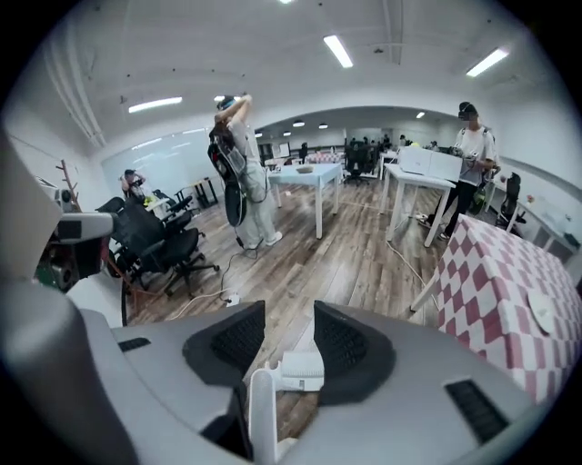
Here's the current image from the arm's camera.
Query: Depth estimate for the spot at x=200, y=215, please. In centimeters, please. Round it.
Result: It's 304 centimeters away.
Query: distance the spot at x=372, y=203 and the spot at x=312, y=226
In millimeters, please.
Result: Straight line: 1304 millimeters.
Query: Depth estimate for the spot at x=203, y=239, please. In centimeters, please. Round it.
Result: Roughly 205 centimeters.
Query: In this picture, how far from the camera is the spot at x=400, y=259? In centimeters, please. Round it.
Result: Approximately 116 centimeters.
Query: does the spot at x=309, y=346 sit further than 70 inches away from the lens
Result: No.
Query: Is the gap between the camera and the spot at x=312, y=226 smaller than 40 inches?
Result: No.
